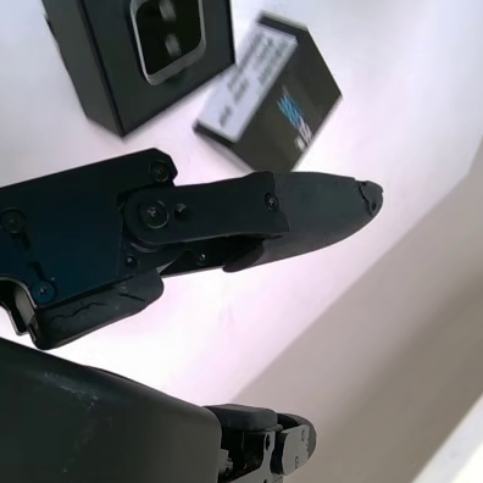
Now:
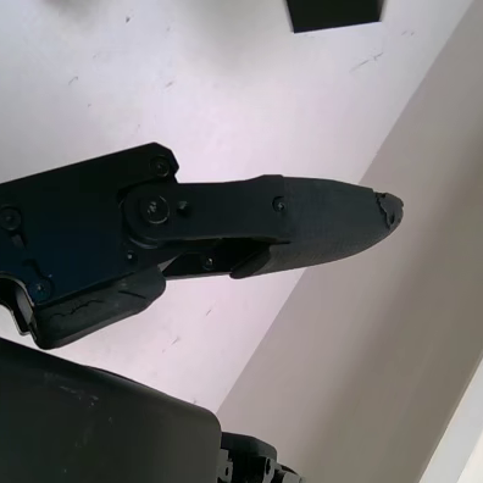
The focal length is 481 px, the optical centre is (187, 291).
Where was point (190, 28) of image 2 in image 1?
[222, 166]
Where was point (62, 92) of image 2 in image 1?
hidden
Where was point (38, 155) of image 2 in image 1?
hidden
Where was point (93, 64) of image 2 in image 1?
hidden
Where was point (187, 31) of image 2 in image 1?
[218, 167]
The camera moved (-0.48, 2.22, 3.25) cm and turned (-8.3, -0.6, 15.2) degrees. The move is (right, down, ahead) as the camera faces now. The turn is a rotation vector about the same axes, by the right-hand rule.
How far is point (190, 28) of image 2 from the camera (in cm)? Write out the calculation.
Same point in image 1: (222, 166)
Lens distortion: small
With the camera's turn undone = (222, 166) rotated by (8.3, 0.6, -15.2) degrees = (184, 83)
Parallax in y = 83 - 28 = 55 px
Pixels from centre = 83 - 291 = -208 px
Depth = (focal length · move down - pixels from centre · move ahead) / parallax = (481 · 2.22 - (-208) · 3.25) / 55 = (1067.82 - (-676)) / 55 = 1743.82 / 55 = 31.7 cm
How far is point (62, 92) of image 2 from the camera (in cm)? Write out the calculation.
Same point in image 1: hidden, so can't triangulate
Depth ≈ 25.9 cm
